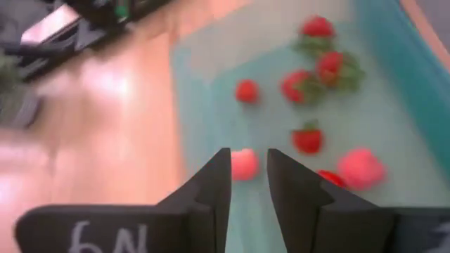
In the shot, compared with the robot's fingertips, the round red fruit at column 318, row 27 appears higher.
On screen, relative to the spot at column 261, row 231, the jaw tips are higher.
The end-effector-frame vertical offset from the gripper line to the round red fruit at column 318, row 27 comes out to 6.9 centimeters up.
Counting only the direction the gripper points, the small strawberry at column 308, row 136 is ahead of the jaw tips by 9.7 centimeters.
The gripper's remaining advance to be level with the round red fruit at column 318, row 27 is 15.7 centimeters.
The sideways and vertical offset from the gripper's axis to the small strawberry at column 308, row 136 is 6.8 centimeters right and 2.7 centimeters down.
